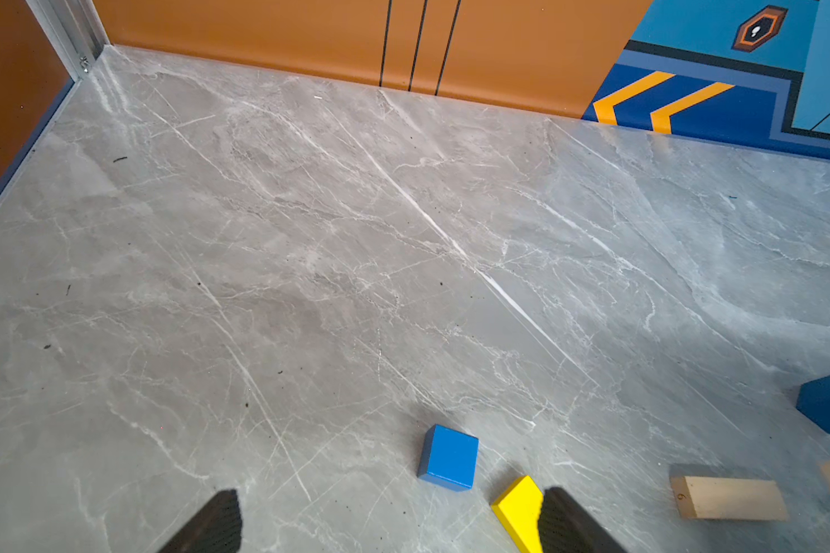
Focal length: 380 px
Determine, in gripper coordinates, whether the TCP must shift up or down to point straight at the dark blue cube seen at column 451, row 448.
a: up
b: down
b
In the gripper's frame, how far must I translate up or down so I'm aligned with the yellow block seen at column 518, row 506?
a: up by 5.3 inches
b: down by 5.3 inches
b
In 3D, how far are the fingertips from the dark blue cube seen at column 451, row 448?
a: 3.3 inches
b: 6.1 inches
b
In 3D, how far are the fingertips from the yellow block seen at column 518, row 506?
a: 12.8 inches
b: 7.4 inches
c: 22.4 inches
b
